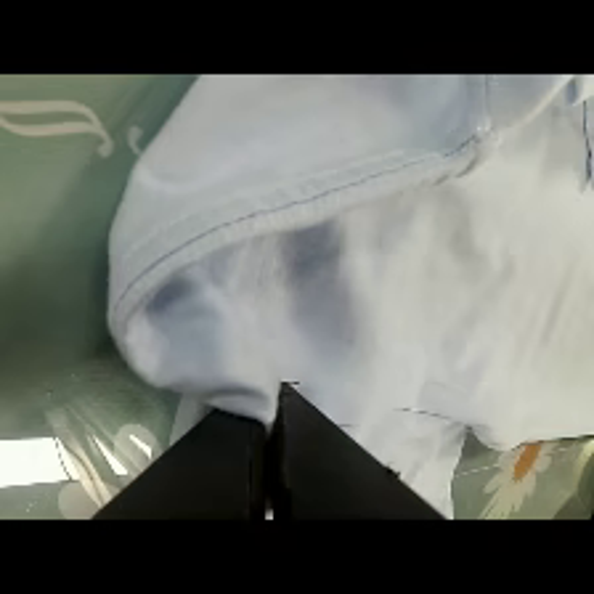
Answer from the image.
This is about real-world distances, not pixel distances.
the spot at (104,104) ↔ the spot at (91,436) distance = 8.6 centimetres
the spot at (566,502) distance from lens = 56.2 centimetres
farther from viewpoint the spot at (22,483) vs the spot at (104,104) = The spot at (22,483)
